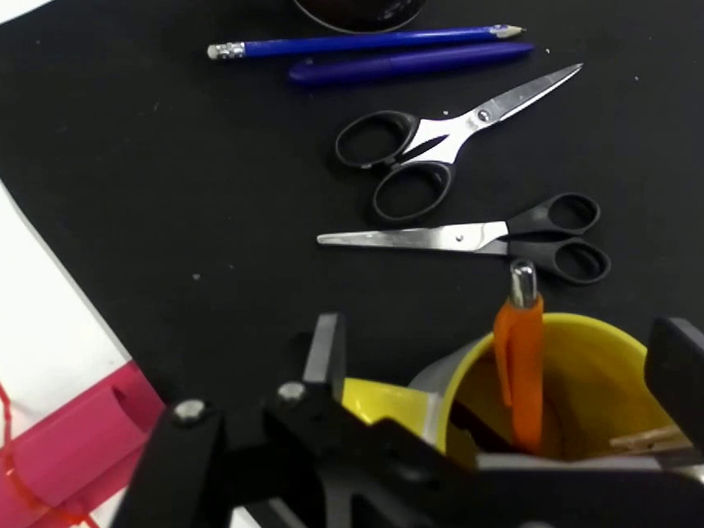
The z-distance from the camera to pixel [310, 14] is 12 in.
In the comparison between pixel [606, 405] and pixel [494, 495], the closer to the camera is pixel [494, 495].
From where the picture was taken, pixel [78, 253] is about 10 in away.
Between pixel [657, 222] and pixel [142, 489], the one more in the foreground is pixel [142, 489].
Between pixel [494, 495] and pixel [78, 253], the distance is 9 in.
